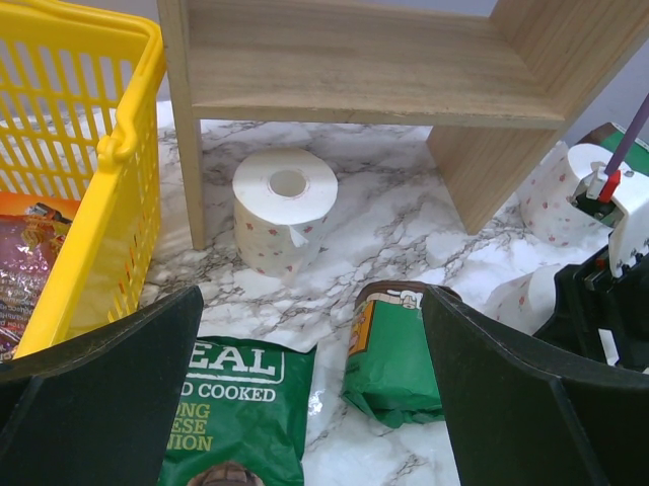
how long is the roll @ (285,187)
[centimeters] 14.9 centimeters
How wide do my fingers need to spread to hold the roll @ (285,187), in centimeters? 9.7 centimeters
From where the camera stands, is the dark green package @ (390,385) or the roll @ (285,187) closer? The dark green package
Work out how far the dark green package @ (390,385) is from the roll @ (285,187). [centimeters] 22.8 centimeters
